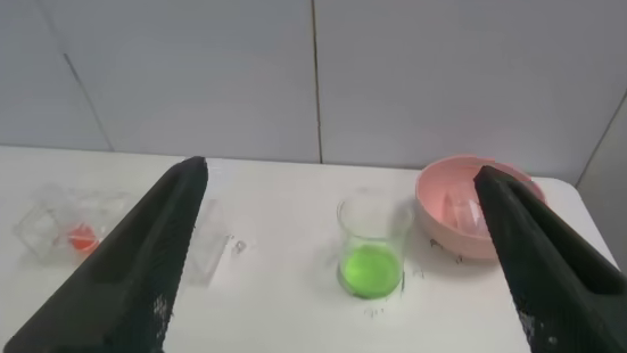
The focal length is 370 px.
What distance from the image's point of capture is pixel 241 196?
577 millimetres

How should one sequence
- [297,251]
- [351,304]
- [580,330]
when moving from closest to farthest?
[580,330] → [351,304] → [297,251]

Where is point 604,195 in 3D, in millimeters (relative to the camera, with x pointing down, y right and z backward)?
(29, 456, -575)

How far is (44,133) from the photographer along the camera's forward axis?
702mm

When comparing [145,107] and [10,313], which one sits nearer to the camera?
[10,313]

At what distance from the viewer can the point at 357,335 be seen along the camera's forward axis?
389mm

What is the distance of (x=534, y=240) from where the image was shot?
0.089 m

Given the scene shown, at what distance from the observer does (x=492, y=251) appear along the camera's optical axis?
408 millimetres

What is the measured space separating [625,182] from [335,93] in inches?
18.03

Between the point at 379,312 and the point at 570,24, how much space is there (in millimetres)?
403

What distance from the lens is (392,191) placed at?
0.565 metres

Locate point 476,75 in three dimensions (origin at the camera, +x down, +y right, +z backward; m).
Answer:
(-0.133, 0.216, -0.495)

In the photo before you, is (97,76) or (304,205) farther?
(97,76)

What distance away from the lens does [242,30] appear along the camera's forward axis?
0.510 m

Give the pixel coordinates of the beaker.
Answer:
(376,252)

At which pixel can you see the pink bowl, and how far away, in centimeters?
(467,208), 50.6 centimeters

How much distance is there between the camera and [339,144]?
59.9 cm

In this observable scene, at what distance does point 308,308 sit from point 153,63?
43.0cm

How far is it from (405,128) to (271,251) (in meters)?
0.270
